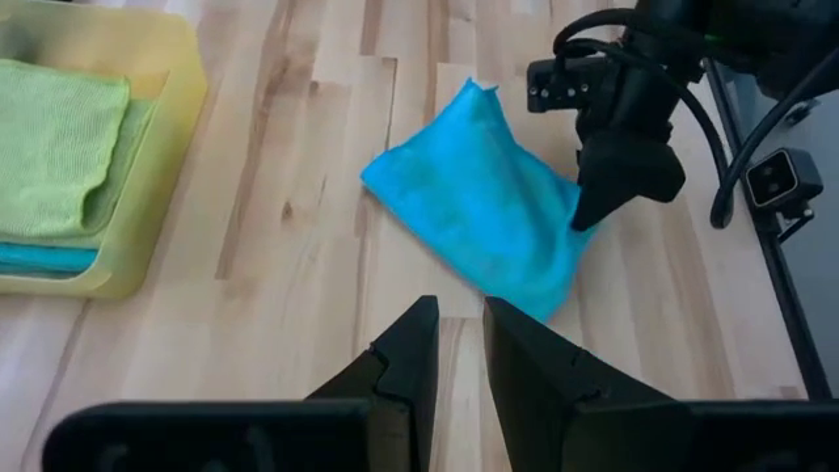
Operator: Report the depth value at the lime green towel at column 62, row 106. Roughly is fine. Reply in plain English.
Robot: Depth: 33 centimetres.
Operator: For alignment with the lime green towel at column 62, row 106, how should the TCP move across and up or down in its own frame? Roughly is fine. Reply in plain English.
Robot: 30 centimetres to the left and 4 centimetres up should do it.
